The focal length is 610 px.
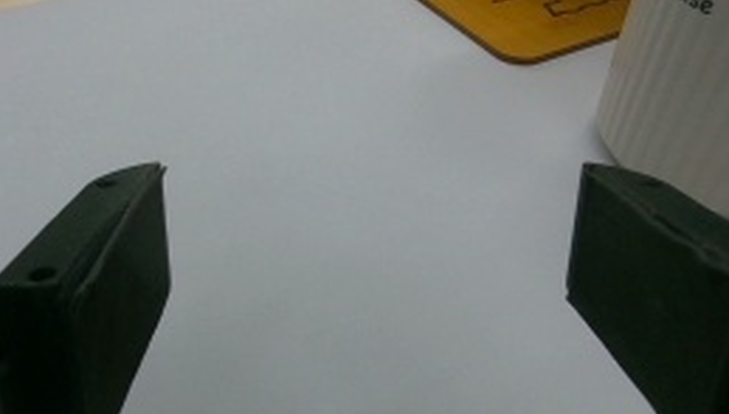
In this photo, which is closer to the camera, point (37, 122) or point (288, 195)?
point (288, 195)

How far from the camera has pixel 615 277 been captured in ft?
0.302

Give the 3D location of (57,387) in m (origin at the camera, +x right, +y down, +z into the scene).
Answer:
(-0.034, 0.020, 0.066)

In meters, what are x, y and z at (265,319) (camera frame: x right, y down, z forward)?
(-0.030, 0.033, 0.182)

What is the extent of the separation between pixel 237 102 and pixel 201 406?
0.136 metres

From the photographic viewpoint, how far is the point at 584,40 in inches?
11.65

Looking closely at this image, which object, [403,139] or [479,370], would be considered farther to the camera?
[403,139]

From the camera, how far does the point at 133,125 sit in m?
0.242

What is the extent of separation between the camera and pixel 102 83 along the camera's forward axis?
10.31 inches

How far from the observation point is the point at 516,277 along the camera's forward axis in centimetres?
19.8

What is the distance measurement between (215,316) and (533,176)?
126mm

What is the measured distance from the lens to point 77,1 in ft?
1.033

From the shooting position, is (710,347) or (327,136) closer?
(710,347)

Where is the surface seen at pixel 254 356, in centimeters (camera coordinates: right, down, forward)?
(-3.1, 4.2, 17.4)

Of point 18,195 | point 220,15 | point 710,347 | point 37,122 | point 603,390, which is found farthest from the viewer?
point 220,15

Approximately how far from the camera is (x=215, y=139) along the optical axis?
0.238 metres

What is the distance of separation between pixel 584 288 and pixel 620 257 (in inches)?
0.49

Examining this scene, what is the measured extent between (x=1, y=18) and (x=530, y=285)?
0.953ft

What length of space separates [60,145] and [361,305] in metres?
0.138

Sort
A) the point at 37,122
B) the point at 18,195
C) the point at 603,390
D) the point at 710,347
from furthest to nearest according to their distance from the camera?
the point at 37,122, the point at 18,195, the point at 603,390, the point at 710,347

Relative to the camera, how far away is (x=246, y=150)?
23.4cm

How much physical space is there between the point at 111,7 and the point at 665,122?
269 millimetres

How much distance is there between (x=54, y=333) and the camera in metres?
0.064
